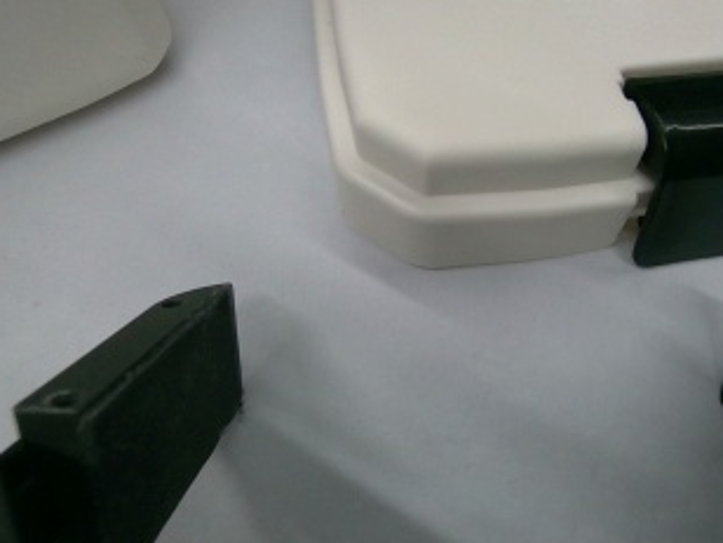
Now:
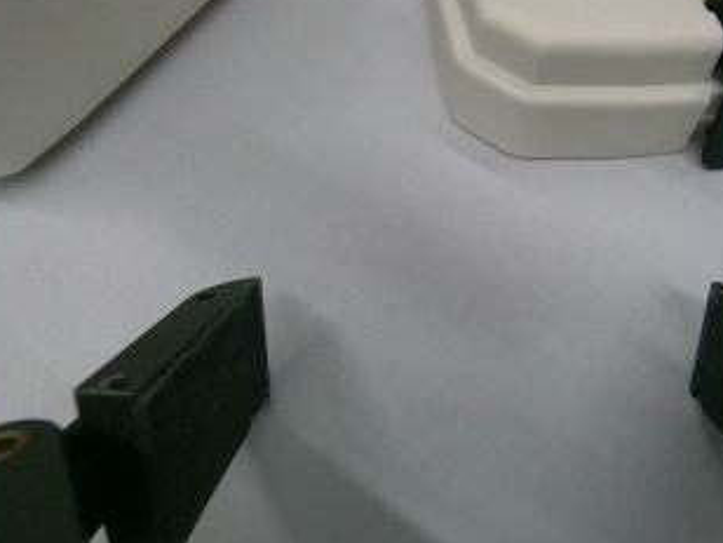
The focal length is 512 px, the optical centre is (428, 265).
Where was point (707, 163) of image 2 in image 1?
[639, 261]
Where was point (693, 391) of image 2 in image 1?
on the gripper
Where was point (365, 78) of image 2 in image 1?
[246, 173]
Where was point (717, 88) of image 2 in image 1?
[643, 184]
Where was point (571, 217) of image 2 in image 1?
[485, 341]
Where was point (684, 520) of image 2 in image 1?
out of view
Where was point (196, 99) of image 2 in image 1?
[46, 214]
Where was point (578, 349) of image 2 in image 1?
[494, 519]
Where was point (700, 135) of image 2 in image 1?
[632, 227]
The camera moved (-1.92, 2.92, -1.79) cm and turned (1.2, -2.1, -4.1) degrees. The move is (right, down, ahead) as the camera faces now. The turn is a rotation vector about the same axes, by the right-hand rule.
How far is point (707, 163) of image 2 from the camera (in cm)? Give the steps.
Match in image 1: (639, 261)
Lens distortion: small
With the camera's turn undone = (639, 261) rotated by (-1.2, 2.1, 4.1) degrees = (661, 288)
Disparity in y = 288 - 163 = 125 px
Pixels from centre = 288 - 265 = 23 px
Depth = (focal length × move down - pixels from centre × move ahead) / disparity = (512 × 2.92 - 23 × (-1.79)) / 125 = (1495.04 - (-41.17)) / 125 = 1536.21 / 125 = 12.3 cm
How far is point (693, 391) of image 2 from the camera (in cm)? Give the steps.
Match in image 1: it moves with the camera, so can't triangulate
Estimated depth ≈ 9.7 cm
